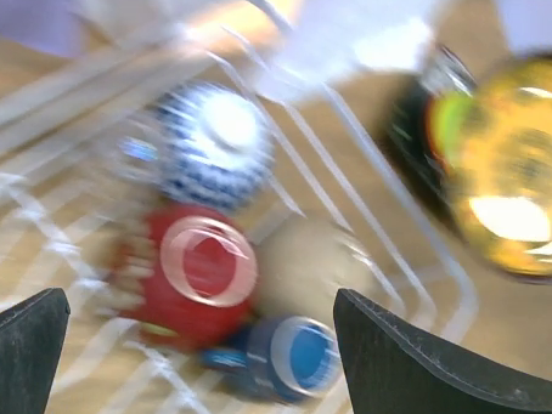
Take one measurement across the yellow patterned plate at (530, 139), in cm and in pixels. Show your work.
Actual span ≈ 14.1 cm
Edge pixels: (527, 61), (527, 276)
Apparent span = 276 - 61 = 215 px
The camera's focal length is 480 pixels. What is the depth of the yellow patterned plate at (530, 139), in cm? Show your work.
Depth = focal length × actual span / apparent span = 480 × 14.1 / 215 = 31.5 cm
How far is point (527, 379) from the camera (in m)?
0.08
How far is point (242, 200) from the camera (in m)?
0.40
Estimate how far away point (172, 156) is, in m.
0.36
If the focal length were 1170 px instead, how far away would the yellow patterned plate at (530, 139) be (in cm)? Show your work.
Depth = focal length × actual span / apparent span = 1170 × 14.1 / 215 = 76.7 cm
